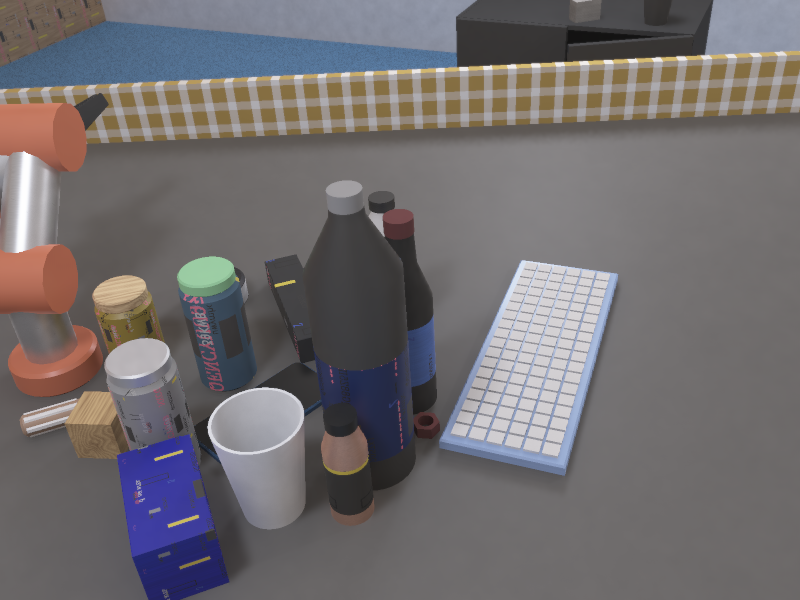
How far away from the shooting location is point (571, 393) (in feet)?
2.907

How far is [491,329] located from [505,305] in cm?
5.3

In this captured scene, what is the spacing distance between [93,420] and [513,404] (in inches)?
17.26

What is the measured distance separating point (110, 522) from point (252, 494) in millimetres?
163

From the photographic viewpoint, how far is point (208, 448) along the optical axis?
863 mm

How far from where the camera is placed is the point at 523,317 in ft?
3.289

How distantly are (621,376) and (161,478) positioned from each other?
0.508 meters

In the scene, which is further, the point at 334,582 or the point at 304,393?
the point at 304,393

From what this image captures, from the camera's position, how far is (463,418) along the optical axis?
0.864 meters

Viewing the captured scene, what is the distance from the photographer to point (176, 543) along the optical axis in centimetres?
68.4

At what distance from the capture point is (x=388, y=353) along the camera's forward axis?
2.376ft

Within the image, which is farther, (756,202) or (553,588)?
(756,202)

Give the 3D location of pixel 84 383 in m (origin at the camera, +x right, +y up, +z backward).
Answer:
(-0.372, -0.098, -0.968)

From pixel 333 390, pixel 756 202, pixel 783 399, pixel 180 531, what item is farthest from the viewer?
pixel 756 202

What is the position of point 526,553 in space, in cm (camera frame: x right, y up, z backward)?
(11.4, -22.9, -74.1)

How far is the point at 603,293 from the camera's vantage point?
1034 millimetres

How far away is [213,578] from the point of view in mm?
723
